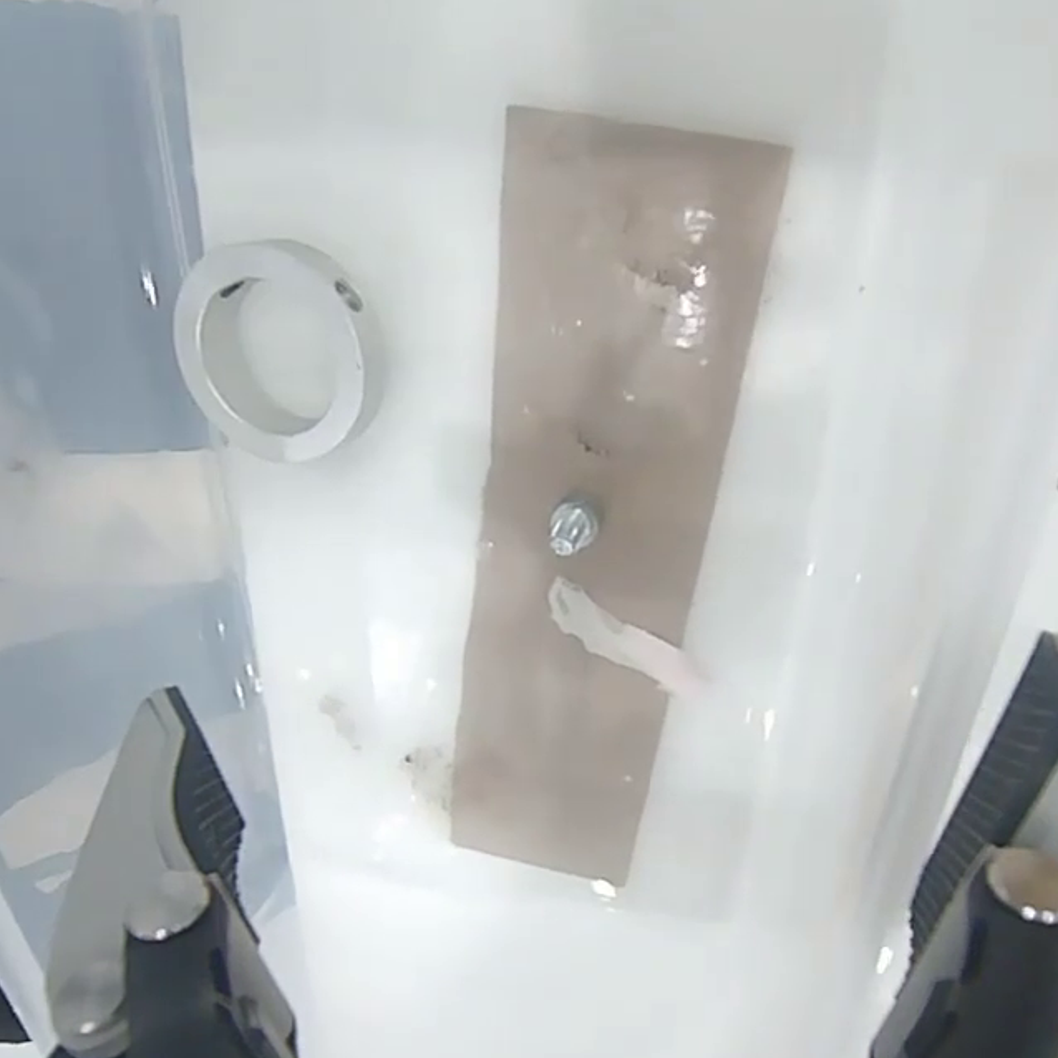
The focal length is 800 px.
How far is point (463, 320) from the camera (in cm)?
18.2
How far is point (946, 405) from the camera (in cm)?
17.5
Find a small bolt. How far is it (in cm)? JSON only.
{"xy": [574, 528], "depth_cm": 20.4}
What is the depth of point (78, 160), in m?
0.162
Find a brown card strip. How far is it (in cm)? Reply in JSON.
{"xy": [627, 300], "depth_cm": 17.5}
